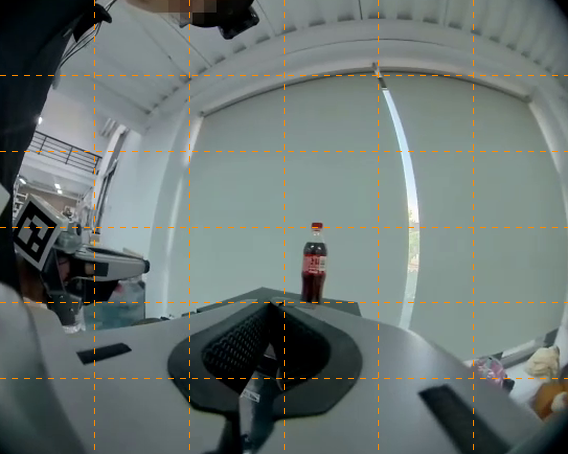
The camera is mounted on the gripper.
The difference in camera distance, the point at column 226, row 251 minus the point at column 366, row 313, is 30.7 cm.
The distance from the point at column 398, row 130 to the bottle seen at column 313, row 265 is 93.1 cm.
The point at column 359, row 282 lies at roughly 70.3 cm from the camera.
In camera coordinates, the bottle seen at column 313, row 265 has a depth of 35.2 cm.
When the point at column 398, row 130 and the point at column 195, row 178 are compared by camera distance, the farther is the point at column 195, row 178.
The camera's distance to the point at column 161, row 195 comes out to 108.1 cm.
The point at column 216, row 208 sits 105.9 cm from the camera.
